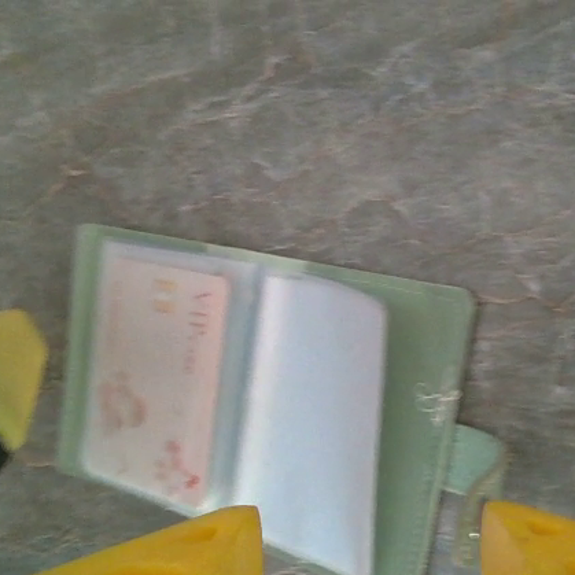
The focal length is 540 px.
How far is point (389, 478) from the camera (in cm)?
17.6
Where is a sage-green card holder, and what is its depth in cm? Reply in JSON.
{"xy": [426, 456], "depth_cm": 17.1}
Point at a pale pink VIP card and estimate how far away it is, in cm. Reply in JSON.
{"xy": [161, 319], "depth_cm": 20.4}
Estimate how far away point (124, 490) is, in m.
0.220
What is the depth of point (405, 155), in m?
0.170
